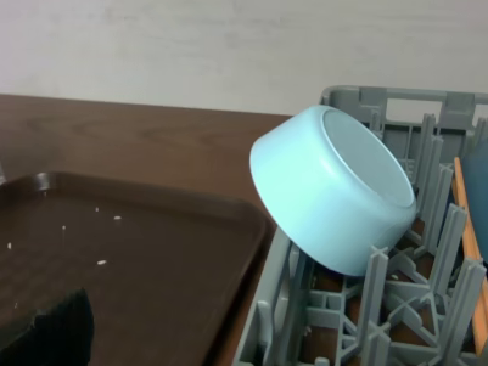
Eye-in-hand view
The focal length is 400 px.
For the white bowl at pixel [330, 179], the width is 0.103 metres.
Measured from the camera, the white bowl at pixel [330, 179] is 0.218 metres away.
